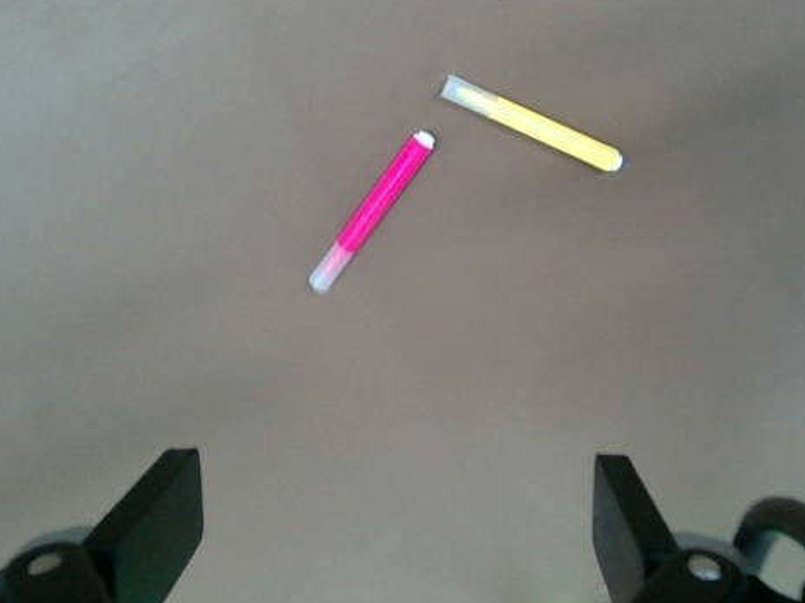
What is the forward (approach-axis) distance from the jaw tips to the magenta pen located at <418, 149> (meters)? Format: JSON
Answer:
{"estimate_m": 0.292}
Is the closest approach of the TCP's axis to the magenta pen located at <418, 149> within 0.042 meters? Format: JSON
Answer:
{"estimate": false}
